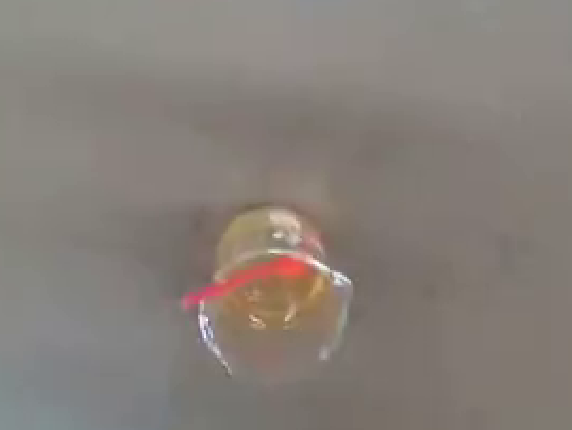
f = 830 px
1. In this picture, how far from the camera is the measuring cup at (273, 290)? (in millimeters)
The camera is 523 mm from the measuring cup at (273, 290).
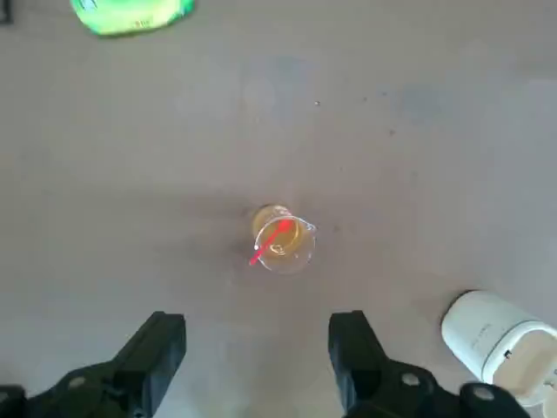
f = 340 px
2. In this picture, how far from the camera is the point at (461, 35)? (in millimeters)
The camera is 502 mm from the point at (461, 35).
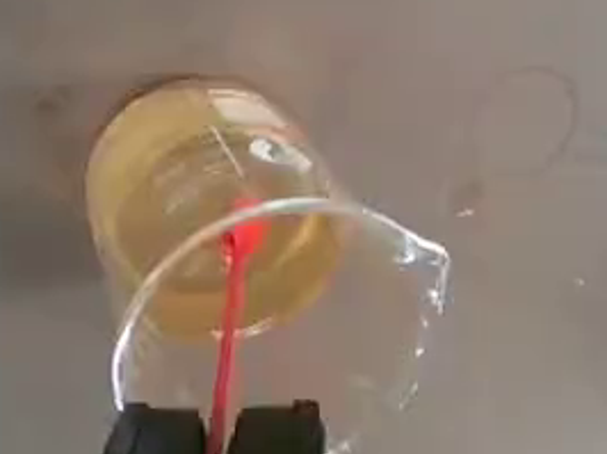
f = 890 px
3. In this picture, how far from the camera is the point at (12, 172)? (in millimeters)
The camera is 261 mm from the point at (12, 172).
